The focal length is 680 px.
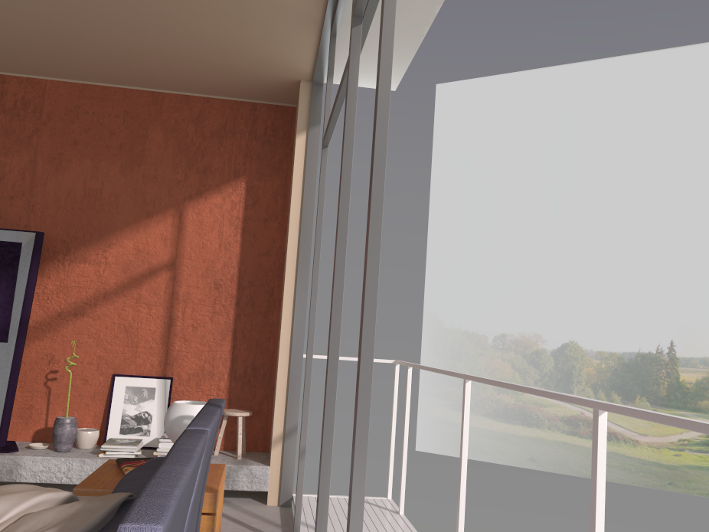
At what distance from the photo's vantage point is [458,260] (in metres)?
22.7

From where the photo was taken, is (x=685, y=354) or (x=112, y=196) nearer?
(x=112, y=196)

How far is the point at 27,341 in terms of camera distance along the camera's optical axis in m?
5.30

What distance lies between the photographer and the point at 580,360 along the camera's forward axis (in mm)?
20220

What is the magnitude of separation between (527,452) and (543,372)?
2.49 metres

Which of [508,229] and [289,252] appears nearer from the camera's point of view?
[289,252]

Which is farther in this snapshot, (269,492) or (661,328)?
(661,328)

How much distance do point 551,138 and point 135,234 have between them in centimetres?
1837

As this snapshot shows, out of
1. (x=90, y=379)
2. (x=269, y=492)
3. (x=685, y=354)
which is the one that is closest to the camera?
(x=269, y=492)

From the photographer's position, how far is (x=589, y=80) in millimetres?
21158

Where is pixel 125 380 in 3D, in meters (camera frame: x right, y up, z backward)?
(-1.80, -0.90, -5.34)

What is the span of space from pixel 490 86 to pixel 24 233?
65.9 ft

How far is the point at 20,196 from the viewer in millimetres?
5394

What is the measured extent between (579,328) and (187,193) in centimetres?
1706

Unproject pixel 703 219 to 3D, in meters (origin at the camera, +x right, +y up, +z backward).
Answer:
(9.76, 1.31, -18.95)

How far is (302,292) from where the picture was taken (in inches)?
197

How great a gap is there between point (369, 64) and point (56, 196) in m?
2.71

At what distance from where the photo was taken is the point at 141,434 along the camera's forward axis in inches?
207

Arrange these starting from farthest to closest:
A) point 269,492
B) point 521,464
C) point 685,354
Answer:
point 521,464, point 685,354, point 269,492

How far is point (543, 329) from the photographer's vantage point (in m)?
20.9

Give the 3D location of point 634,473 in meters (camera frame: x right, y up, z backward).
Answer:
(7.87, -5.83, -19.05)

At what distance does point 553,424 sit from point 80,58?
726 inches

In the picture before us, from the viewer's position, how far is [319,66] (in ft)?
15.9
